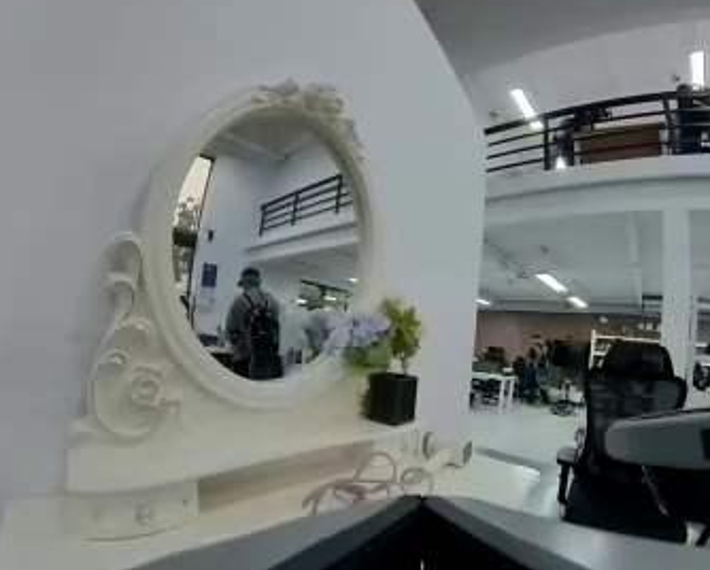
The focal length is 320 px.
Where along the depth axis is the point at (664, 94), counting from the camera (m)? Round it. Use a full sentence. In this image, the depth of the point at (664, 94) is roughly 2.29 metres.
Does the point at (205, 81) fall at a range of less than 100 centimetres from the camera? Yes
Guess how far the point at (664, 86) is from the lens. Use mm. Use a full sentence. Measured from the camera, the point at (664, 86) is 3293 millimetres away.
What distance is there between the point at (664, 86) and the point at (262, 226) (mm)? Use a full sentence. The point at (664, 86) and the point at (262, 226) sit about 6308 millimetres from each other.
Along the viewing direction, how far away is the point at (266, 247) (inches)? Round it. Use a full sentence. The z-distance from the camera to the point at (266, 247) is 28 inches.
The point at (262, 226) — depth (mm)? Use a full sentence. From the viewpoint of this photo, the point at (262, 226) is 697 millimetres away.
